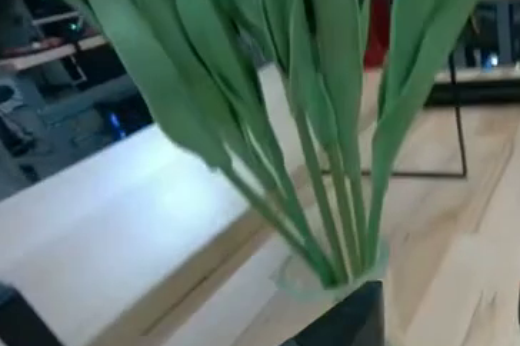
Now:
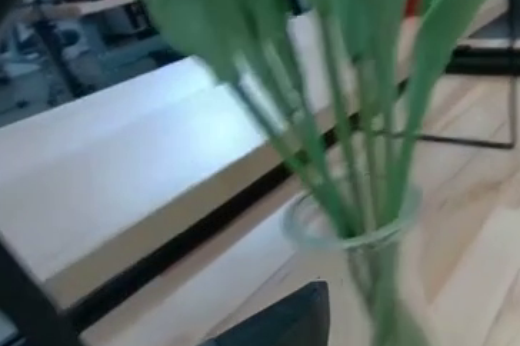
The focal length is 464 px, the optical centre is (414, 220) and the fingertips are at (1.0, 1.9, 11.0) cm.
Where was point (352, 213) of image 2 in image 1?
[332, 263]
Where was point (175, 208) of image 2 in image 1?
[175, 279]
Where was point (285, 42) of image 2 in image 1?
[266, 131]
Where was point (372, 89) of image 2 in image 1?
[341, 164]
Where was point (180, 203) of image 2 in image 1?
[179, 275]
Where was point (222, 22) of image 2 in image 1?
[210, 116]
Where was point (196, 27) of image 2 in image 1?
[190, 126]
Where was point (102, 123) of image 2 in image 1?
[85, 200]
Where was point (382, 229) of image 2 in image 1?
[361, 276]
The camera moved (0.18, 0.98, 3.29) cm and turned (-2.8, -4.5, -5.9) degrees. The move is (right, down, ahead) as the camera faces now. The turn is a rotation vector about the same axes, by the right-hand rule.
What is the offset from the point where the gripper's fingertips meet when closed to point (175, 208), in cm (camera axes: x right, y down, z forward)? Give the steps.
Match in image 1: (175, 279)
Lens distortion: small
With the camera's turn undone = (175, 279) rotated by (2.8, 4.5, 5.9) degrees = (217, 232)
Disparity in x = 217 - 175 = 42 px
Pixels from centre = 217 - 414 = -197 px
Depth = (focal length * move right - pixels from centre * move ahead) / disparity = (464 * 0.18 - (-197) * 3.29) / 42 = (83.52 - (-648.13)) / 42 = 731.65 / 42 = 17.4 cm
Right of the camera = (x - centre x) * depth / focal length = (175 - 414) * 17.4 / 464 = -9.0 cm
Down from the camera = (y - centre y) * depth / focal length = (208 - 220) * 17.4 / 464 = -0.4 cm
Offset = (right, down, depth) - fingertips = (-9.0, -0.4, 17.4) - (1.0, 1.9, 11.0) = (-10.0, -2.3, 6.4) cm
Would the fingertips close on that exact spot? no
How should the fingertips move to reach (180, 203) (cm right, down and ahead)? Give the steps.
Match in image 1: (179, 275)
Lens distortion: small
With the camera's turn undone = (179, 275) rotated by (2.8, 4.5, 5.9) degrees = (221, 229)
Disparity in x = 221 - 180 = 41 px
Pixels from centre = 221 - 414 = -193 px
Depth = (focal length * move right - pixels from centre * move ahead) / disparity = (464 * 0.18 - (-193) * 3.29) / 41 = (83.52 - (-634.97)) / 41 = 718.49 / 41 = 17.5 cm
Right of the camera = (x - centre x) * depth / focal length = (180 - 414) * 17.5 / 464 = -8.8 cm
Down from the camera = (y - centre y) * depth / focal length = (203 - 220) * 17.5 / 464 = -0.6 cm
Offset = (right, down, depth) - fingertips = (-8.8, -0.6, 17.5) - (1.0, 1.9, 11.0) = (-9.8, -2.5, 6.5) cm
Would the fingertips close on that exact spot? no
